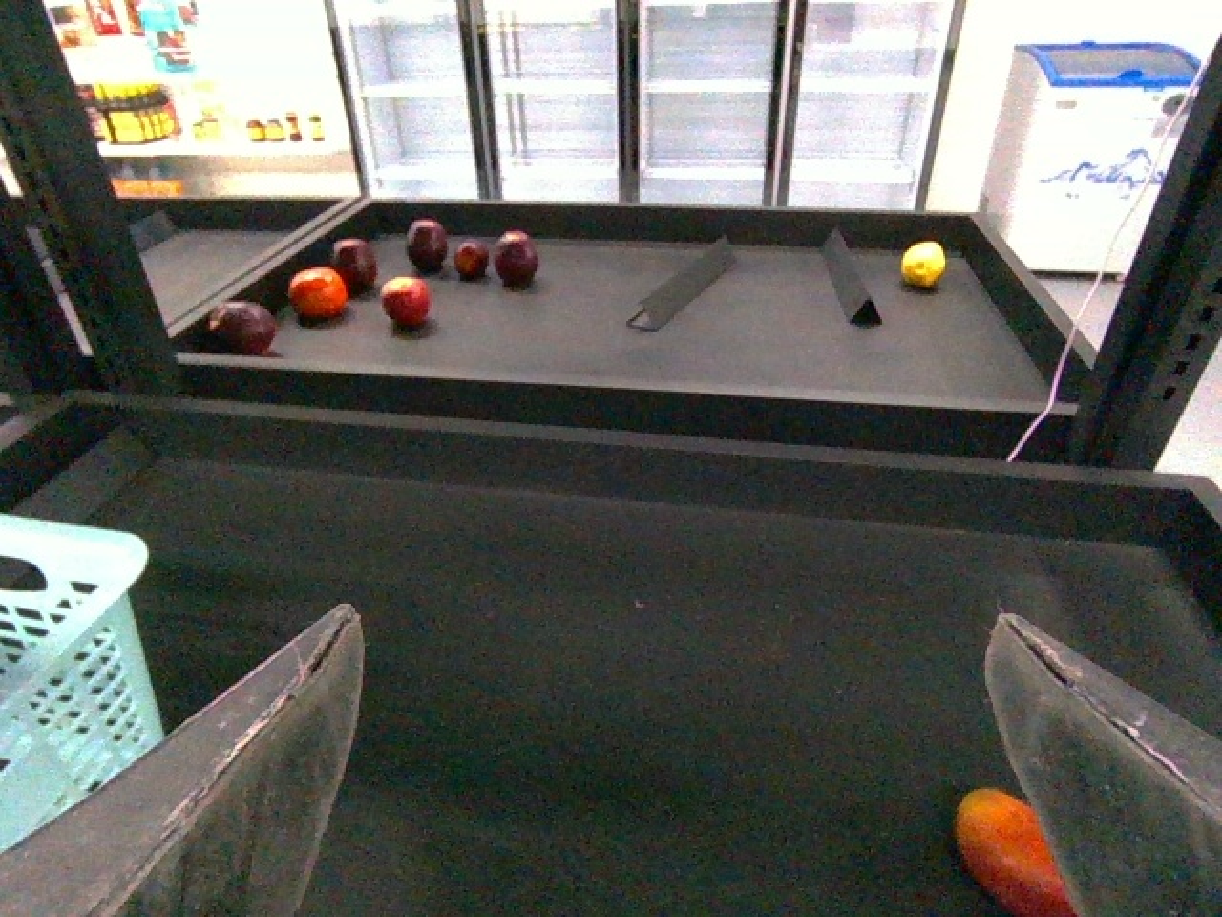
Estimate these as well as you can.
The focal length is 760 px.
Q1. For my lab report, what is the width of the red apple at pixel column 405, row 295?
A. 0.16 meters
B. 0.07 meters
A1. B

Q2. Pick the farther one: the yellow fruit at pixel column 923, row 266 or the basket at pixel column 79, row 705.
A. the basket
B. the yellow fruit
A2. B

Q3. What distance separates the red apple at pixel column 405, row 295 from the camera?
A. 1.18 meters
B. 2.48 meters
C. 5.23 meters
A3. A

